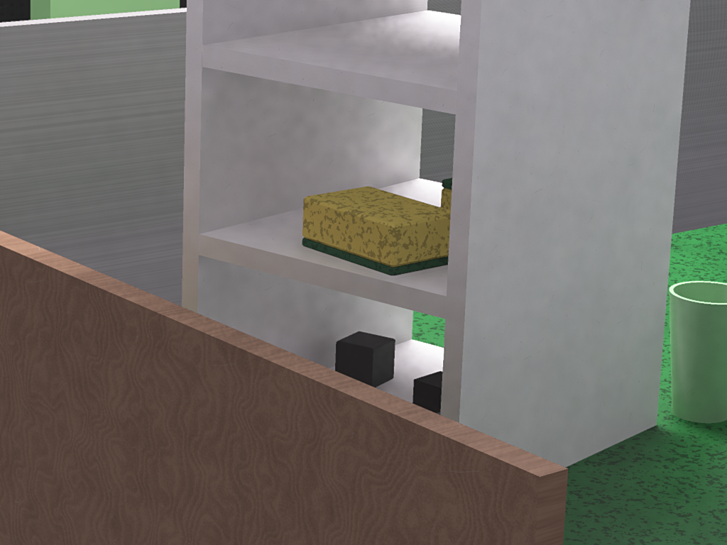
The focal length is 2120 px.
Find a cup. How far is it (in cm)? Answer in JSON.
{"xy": [698, 350], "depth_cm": 164.5}
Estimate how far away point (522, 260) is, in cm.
145.7
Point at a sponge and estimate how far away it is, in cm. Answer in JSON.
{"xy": [377, 230], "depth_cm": 146.7}
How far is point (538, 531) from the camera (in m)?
1.066
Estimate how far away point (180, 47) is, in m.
2.031
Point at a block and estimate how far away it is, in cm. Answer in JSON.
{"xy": [366, 358], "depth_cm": 165.8}
